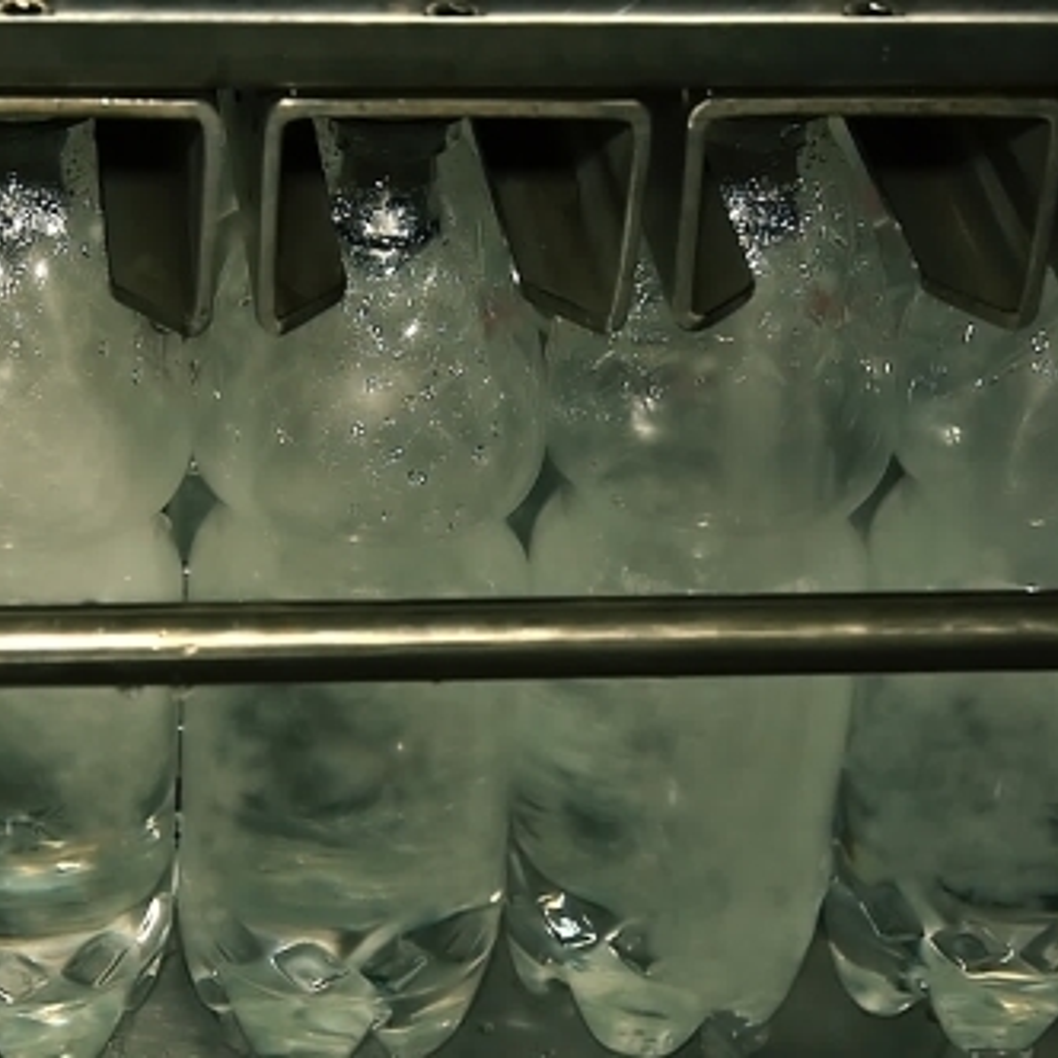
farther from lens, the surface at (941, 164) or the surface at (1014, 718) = The surface at (1014, 718).
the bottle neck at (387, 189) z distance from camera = 64.3 centimeters.
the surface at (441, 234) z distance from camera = 66.0 centimeters.
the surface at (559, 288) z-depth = 59.0 centimeters.
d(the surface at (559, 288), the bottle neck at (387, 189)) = 6.6 centimeters.
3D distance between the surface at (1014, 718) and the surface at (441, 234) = 17.8 centimeters.
